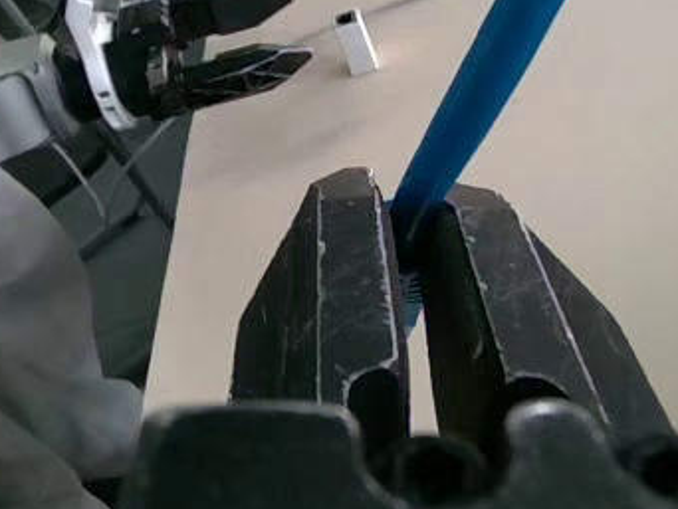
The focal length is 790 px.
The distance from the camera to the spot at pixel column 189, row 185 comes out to 47.7 cm.
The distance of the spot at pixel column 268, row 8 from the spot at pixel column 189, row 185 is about 11.8 cm.
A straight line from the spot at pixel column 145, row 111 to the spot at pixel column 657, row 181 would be 26.5 cm long.
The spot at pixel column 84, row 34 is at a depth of 40.9 cm.
